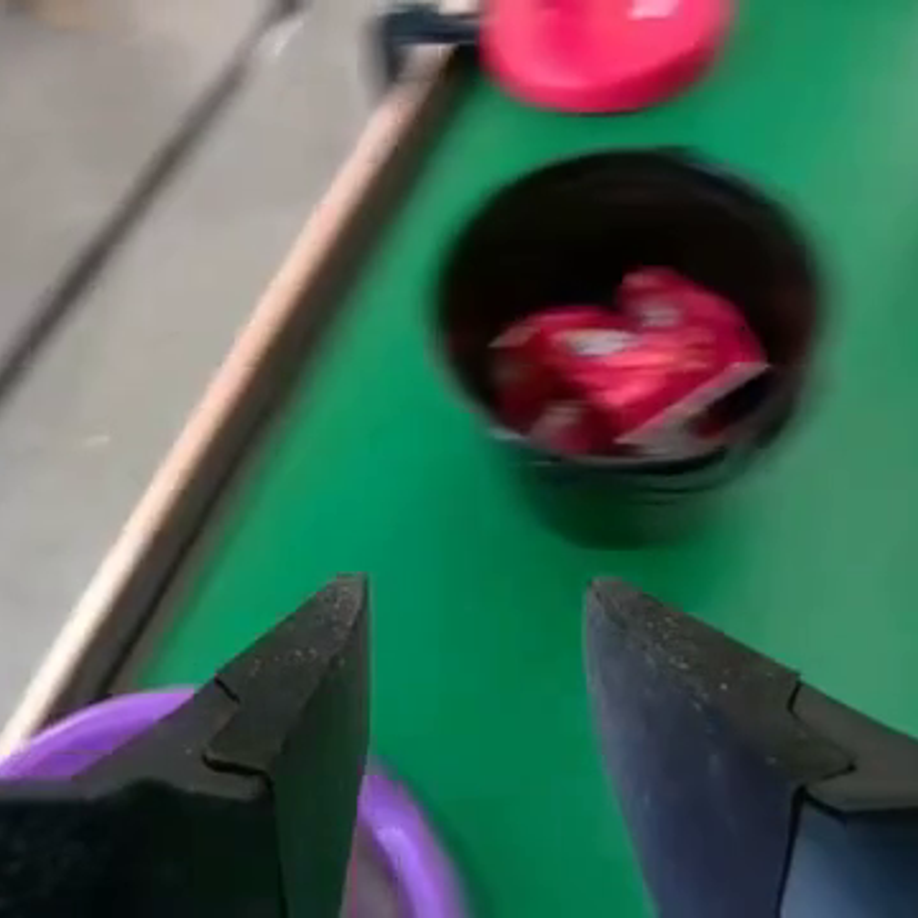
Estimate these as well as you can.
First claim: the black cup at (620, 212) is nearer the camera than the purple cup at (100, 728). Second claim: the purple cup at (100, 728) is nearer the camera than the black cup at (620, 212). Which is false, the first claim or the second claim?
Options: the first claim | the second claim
the first claim
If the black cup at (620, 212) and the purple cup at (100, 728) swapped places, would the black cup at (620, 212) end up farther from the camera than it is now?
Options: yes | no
no
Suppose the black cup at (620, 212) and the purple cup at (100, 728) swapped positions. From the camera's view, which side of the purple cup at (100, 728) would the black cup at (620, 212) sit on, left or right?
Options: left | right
left
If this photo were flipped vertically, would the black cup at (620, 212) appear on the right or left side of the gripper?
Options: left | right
right
